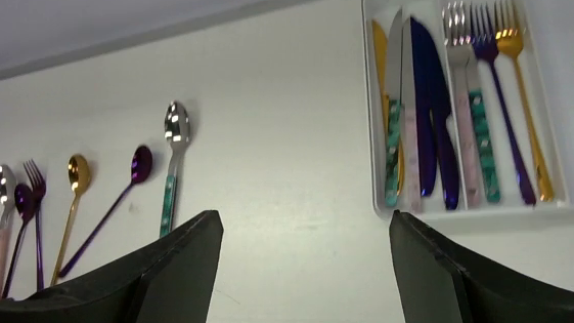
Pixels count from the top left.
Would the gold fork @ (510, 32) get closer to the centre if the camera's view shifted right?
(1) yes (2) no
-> (1) yes
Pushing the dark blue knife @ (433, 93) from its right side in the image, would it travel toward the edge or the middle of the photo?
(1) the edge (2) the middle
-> (2) the middle
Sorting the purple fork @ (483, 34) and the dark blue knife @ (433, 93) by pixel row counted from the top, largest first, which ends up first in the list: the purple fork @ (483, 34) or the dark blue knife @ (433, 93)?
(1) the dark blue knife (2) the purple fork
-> (1) the dark blue knife
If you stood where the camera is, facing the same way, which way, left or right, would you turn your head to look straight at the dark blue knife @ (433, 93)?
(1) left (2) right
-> (2) right
